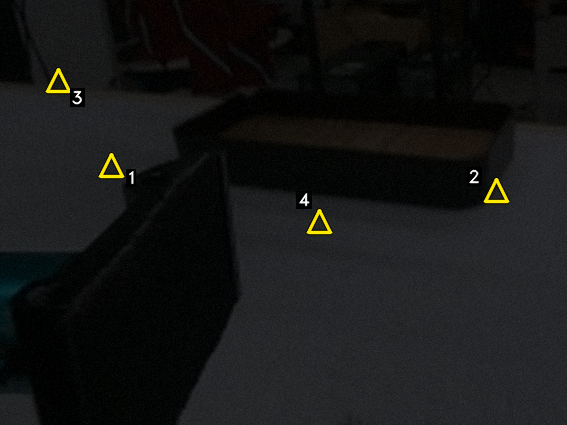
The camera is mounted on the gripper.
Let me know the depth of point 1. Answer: 482 mm
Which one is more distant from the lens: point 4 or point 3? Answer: point 3
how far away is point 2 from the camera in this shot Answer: 372 mm
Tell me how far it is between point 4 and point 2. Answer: 100 mm
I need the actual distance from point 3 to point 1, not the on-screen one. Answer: 2273 mm
